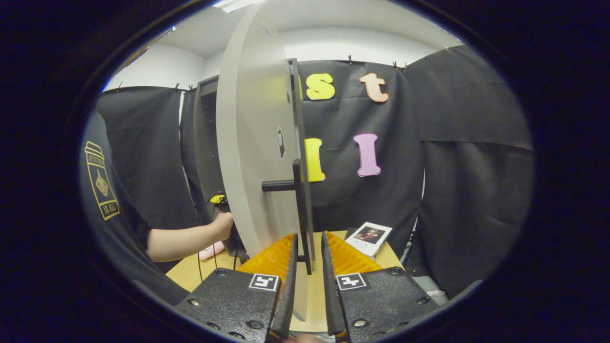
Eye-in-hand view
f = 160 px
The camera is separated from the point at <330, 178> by 92 cm.
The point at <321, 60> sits 88 cm from the camera.
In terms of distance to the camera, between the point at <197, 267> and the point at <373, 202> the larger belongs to the point at <373, 202>.
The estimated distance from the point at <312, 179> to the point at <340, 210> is 29 cm.
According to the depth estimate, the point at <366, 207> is 93 cm from the camera.
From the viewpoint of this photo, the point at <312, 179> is 92 cm away.
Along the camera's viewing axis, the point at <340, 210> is 94 cm out.
